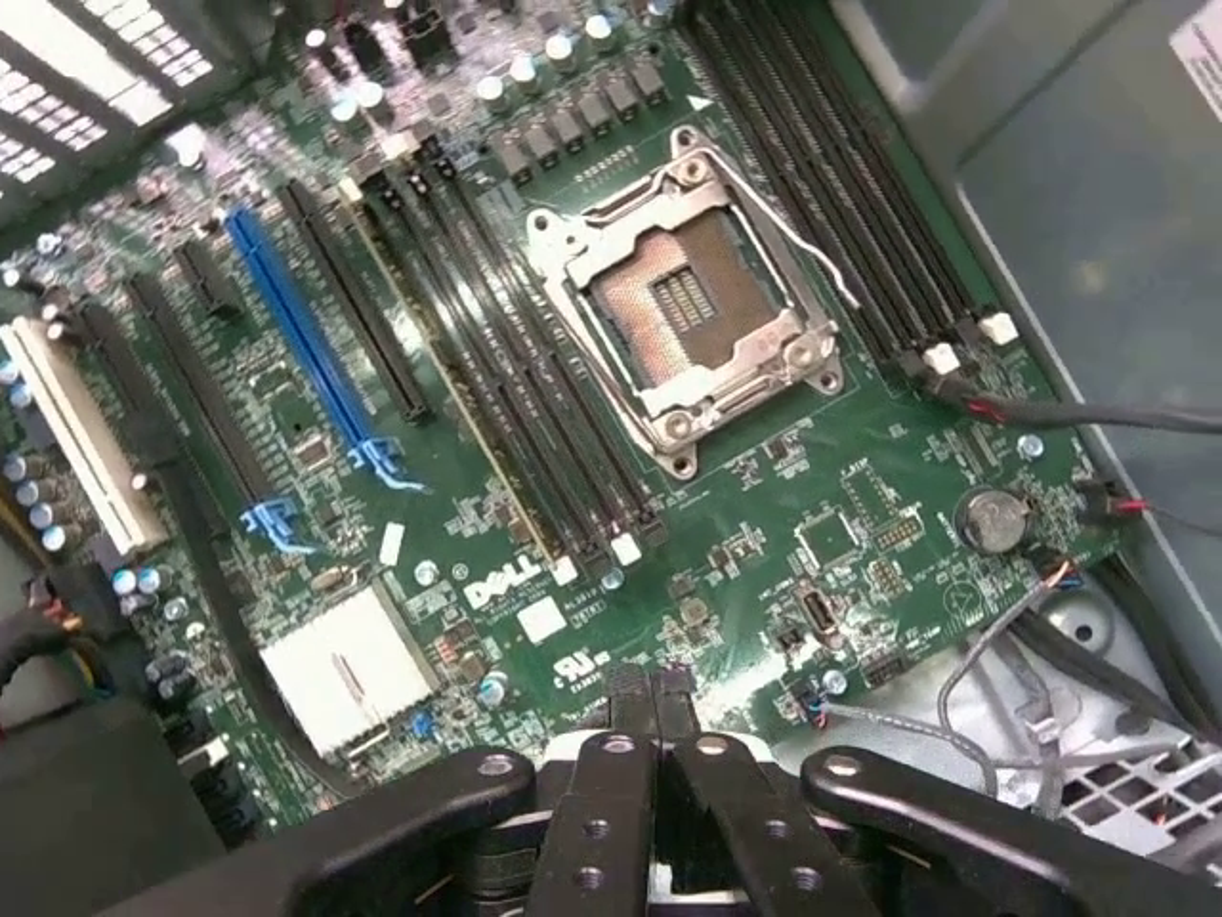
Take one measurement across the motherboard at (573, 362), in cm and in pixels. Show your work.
Actual size ≈ 31.1 cm
Edge pixels: (127, 625), (917, 160)
Apparent size = √((917 − 127)² + (625 − 160)²) = 917 px
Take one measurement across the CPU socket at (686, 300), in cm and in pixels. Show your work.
Actual size ≈ 8.4 cm
Edge pixels: (621, 189), (750, 408)
Apparent size = √((750 − 621)² + (408 − 189)²) = 254 px
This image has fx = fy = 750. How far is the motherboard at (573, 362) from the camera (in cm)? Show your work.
Distance = focal length × actual size ÷ apparent size = 750 × 31.1 ÷ 917 = 25.4 cm
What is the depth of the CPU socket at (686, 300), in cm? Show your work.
Distance = focal length × actual size ÷ apparent size = 750 × 8.4 ÷ 254 = 24.8 cm
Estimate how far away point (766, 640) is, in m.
0.250
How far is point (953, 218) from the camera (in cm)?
24.7
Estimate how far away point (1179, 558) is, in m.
0.237
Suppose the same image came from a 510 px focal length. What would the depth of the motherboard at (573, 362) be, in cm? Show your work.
Distance = focal length × actual size ÷ apparent size = 510 × 31.1 ÷ 917 = 17.3 cm
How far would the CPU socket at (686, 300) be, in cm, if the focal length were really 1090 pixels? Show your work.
Distance = focal length × actual size ÷ apparent size = 1090 × 8.4 ÷ 254 = 36.0 cm
